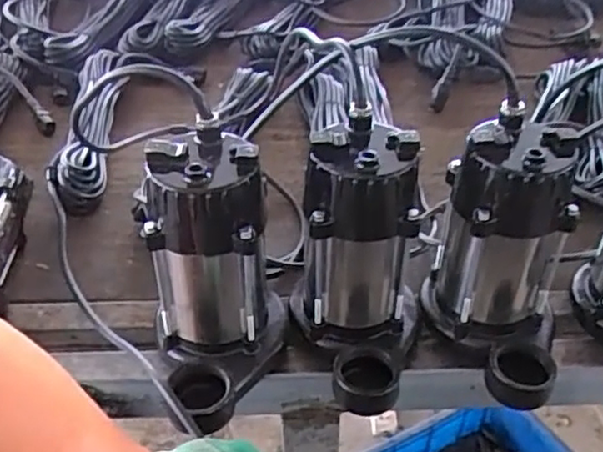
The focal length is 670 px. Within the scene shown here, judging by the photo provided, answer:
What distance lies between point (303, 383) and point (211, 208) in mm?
204

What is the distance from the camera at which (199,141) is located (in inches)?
20.27

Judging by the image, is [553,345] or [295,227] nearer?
[553,345]

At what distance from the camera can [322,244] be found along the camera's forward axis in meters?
0.531

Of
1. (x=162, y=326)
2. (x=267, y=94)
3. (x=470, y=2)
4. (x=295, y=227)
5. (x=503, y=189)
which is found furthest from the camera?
(x=470, y=2)

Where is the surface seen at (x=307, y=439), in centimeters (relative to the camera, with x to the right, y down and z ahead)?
(0.6, 20.9, 65.1)

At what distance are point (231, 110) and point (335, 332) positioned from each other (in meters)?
0.394

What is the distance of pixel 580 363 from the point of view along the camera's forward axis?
610mm

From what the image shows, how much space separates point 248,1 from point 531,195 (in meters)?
0.806

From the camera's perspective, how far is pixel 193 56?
104.7 cm

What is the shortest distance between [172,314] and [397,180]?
222 millimetres

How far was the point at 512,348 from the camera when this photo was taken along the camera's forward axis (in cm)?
58.4

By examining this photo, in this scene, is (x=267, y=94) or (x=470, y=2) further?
(x=470, y=2)

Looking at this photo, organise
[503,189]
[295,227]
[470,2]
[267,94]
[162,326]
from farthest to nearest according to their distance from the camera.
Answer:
[470,2], [267,94], [295,227], [162,326], [503,189]

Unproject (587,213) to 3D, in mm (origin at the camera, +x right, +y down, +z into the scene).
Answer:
(323, -15, 754)

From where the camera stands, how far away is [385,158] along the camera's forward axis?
0.522 meters

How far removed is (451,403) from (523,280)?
134 mm

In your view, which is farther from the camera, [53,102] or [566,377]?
[53,102]

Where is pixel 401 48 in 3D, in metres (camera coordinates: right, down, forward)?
(0.153, -0.271, 1.021)

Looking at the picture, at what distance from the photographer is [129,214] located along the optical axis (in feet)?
2.432

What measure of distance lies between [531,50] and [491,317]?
0.646m

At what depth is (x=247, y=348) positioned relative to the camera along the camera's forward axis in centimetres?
57.2

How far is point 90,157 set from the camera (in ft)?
2.472
